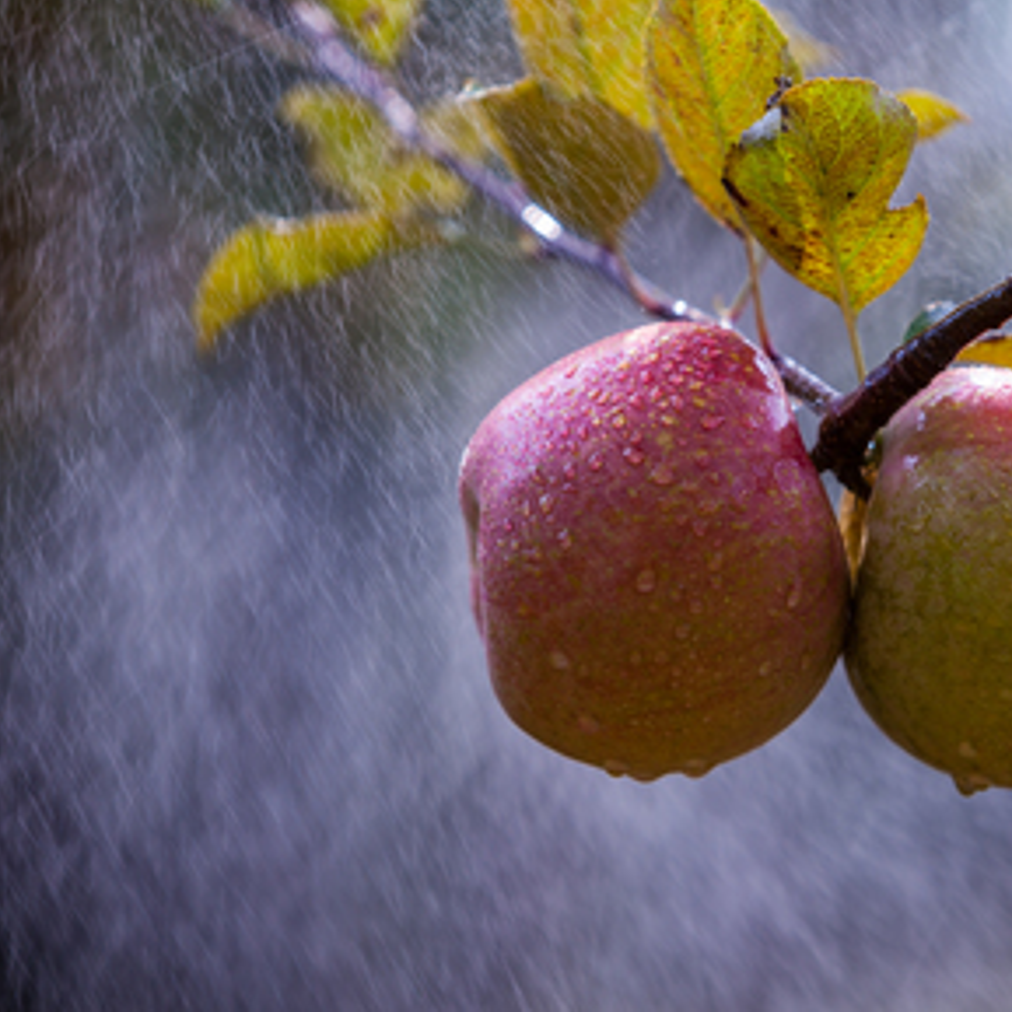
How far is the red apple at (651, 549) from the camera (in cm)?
82.1
